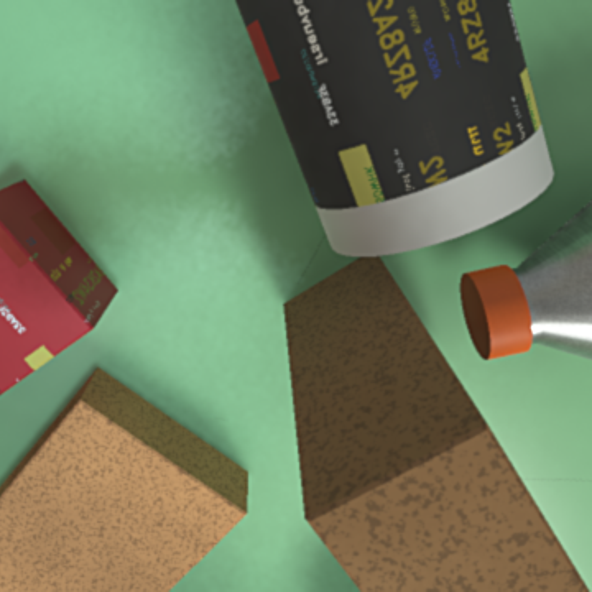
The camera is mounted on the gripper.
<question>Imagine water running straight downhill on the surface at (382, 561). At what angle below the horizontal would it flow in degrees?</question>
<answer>~0°.</answer>
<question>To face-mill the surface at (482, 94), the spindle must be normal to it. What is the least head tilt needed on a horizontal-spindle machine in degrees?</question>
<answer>~68°.</answer>
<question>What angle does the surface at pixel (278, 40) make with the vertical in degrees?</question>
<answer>~35°.</answer>
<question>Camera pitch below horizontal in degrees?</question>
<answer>~70°.</answer>
